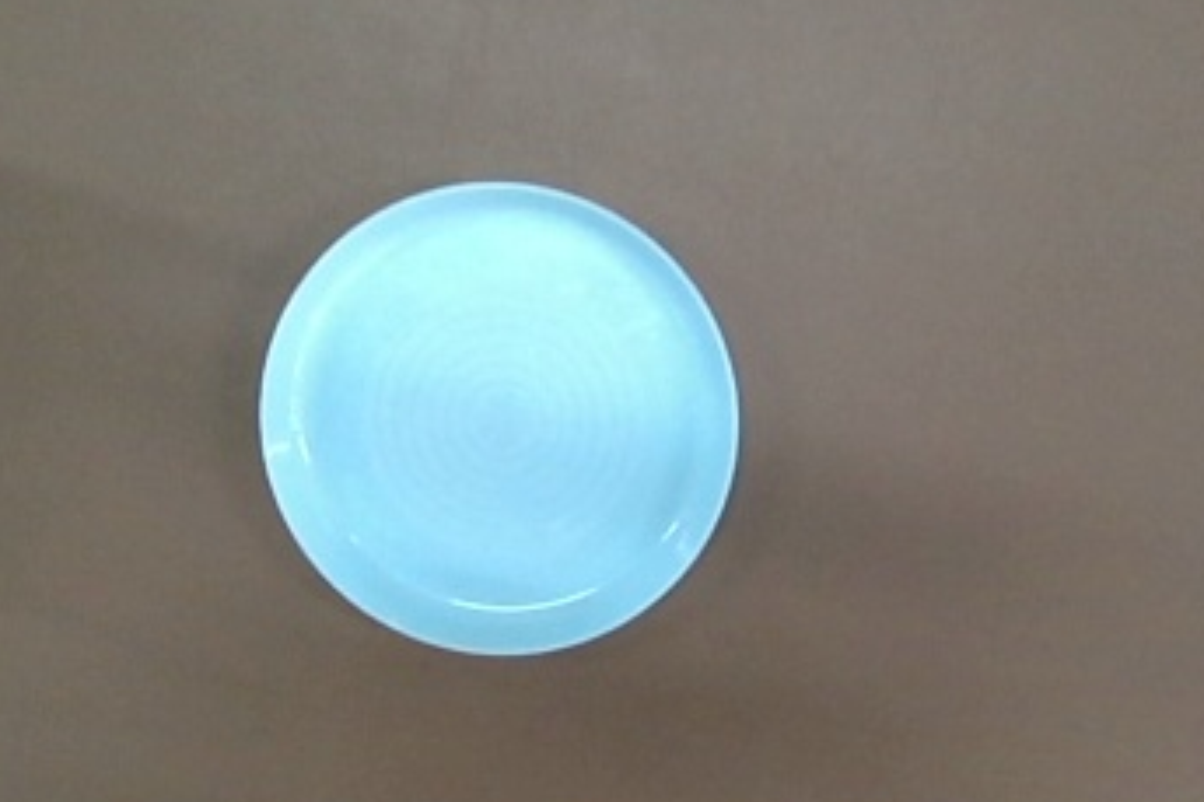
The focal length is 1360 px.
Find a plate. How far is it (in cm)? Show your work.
Position in the image: (502, 393)
Opposite edges: (260, 418), (736, 418)
Size in pixels = 736 − 260 = 476 px
Actual size ≈ 18.6 cm
Depth = focal length × actual size ÷ size in pixels = 1360 × 18.6 ÷ 476 = 53.1 cm
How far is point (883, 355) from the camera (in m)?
0.542
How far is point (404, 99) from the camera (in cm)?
51.4
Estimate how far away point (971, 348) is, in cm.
54.2
